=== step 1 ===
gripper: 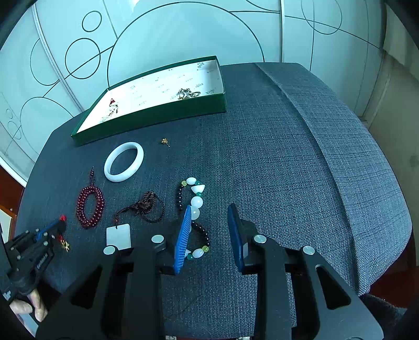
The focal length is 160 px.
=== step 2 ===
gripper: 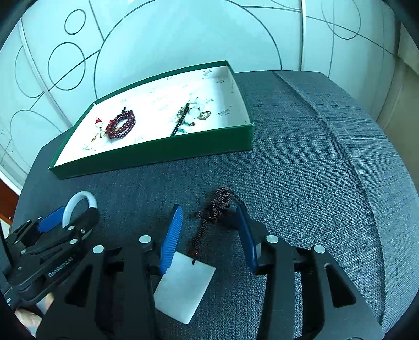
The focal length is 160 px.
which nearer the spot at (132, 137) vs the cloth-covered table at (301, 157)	The cloth-covered table at (301, 157).
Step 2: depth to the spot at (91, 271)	4.9 centimeters.
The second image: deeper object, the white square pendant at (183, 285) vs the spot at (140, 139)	The spot at (140, 139).
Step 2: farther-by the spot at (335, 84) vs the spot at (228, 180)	9.0 centimeters.
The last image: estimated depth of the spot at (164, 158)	17.1 centimeters.
